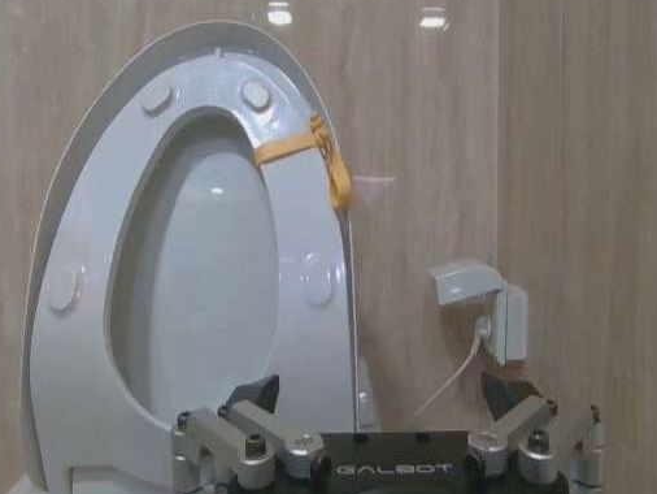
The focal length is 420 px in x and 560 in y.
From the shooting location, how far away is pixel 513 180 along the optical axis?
0.720 metres

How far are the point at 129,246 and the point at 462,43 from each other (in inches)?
25.45

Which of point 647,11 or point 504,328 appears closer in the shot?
point 647,11

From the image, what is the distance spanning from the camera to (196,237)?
0.571 meters

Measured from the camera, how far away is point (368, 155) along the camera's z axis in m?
0.818

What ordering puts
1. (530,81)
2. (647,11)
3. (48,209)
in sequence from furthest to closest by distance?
(530,81)
(48,209)
(647,11)

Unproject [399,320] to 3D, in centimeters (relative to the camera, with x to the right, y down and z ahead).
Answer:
(14.0, 10.8, 80.8)

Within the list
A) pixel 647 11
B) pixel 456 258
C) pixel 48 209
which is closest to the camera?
pixel 647 11

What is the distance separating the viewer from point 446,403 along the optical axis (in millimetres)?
775

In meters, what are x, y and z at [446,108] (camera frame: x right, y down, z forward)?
(0.231, -0.203, 0.806)

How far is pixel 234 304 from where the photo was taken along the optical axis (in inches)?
21.94

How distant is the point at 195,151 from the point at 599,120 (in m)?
0.508

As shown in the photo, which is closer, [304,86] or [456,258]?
[304,86]

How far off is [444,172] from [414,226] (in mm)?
99

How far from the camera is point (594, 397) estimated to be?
46.5 centimetres

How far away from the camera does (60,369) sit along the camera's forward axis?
480 mm

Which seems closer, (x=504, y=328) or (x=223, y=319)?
(x=223, y=319)

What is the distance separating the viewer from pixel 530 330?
2.103 feet

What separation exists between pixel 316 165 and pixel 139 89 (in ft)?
0.873

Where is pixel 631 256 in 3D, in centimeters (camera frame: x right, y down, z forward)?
(31.4, 0.7, 40.3)

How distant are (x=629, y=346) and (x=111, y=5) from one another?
0.947 metres

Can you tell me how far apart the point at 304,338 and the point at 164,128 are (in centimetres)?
28.1

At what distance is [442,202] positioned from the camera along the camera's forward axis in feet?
2.631
